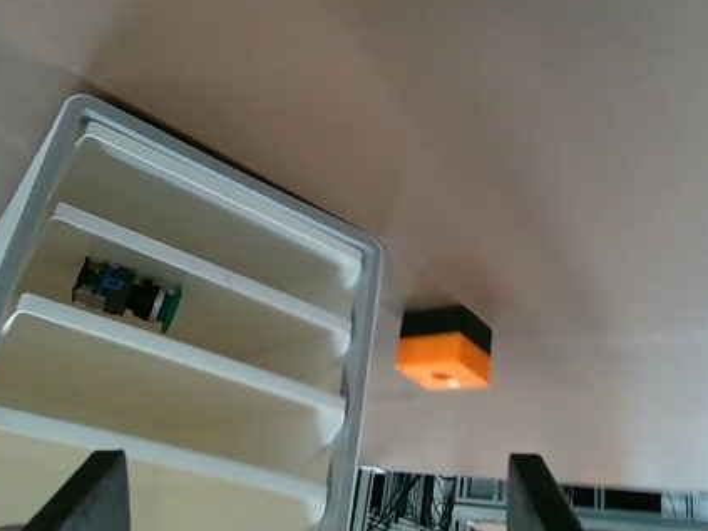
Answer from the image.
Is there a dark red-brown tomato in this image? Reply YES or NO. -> NO
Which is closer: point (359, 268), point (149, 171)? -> Point (149, 171)
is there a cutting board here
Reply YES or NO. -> NO
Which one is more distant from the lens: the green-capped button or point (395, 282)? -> Point (395, 282)
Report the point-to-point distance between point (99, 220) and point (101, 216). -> Approximately 0.028 m
